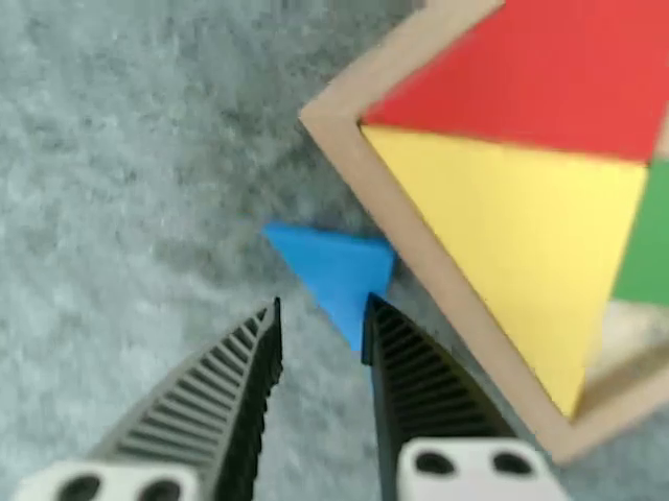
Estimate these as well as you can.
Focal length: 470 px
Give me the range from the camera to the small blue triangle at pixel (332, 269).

The small blue triangle at pixel (332, 269) sits about 11.6cm away.

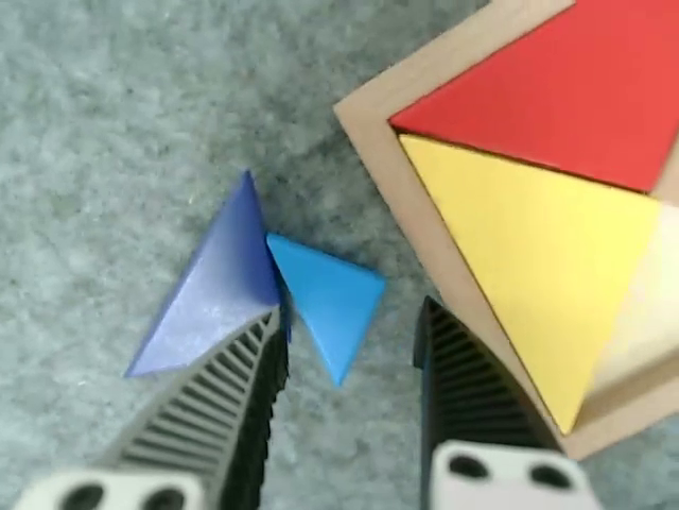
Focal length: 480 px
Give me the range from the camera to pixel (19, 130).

Pixel (19, 130) sits about 12.0cm away.

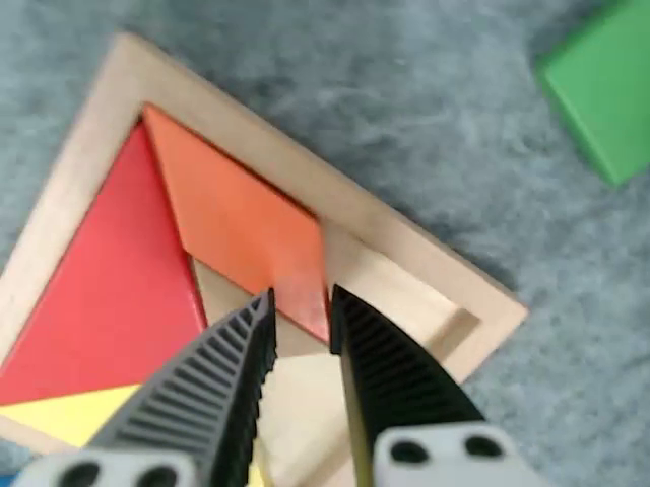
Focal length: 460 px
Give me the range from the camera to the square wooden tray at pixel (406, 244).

The square wooden tray at pixel (406, 244) sits about 11.3cm away.

